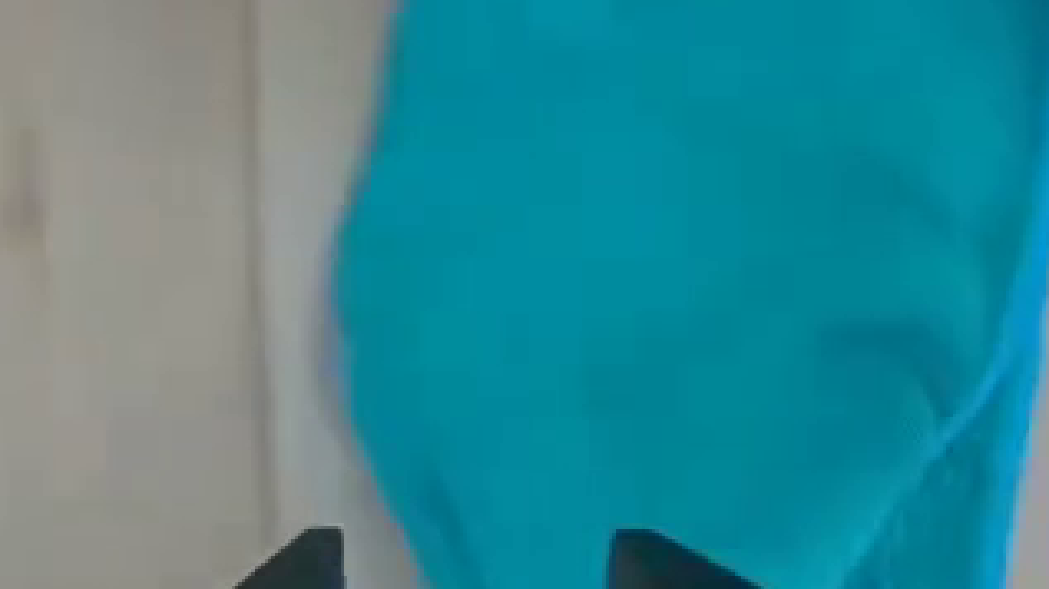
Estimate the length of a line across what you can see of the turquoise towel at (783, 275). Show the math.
Real span ≈ 14.8 cm
Edge pixels: (357, 205), (1039, 318)
Span in the image = √((1039 - 357)² + (318 - 205)²) = 691 px
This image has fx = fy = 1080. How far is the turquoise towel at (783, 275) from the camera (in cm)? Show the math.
Distance from the camera = focal length × real span / span in the image = 1080 × 14.8 / 691 = 23.1 cm
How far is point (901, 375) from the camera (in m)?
0.22
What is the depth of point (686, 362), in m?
0.22
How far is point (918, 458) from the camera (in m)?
0.22
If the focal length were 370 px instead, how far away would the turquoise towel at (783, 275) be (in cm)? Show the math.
Distance from the camera = focal length × real span / span in the image = 370 × 14.8 / 691 = 7.9 cm
